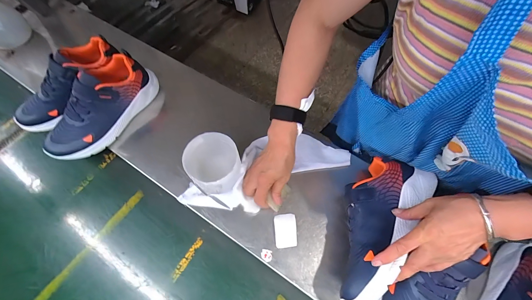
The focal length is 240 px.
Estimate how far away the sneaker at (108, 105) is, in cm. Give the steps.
Edges: (137, 62), (48, 155)
True size across the view ≈ 26.2 cm
Apparent size = √((137 − 48)² + (155 − 62)²) = 129 px
Distance from the camera = focal length × true size / apparent size = 240 × 26.2 / 129 = 48.7 cm
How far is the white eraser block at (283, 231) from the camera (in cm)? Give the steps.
Edges: (284, 213), (286, 248)
True size across the view ≈ 6.0 cm
Apparent size = √((286 − 284)² + (248 − 213)²) = 35 px
Distance from the camera = focal length × true size / apparent size = 240 × 6.0 / 35 = 41.1 cm
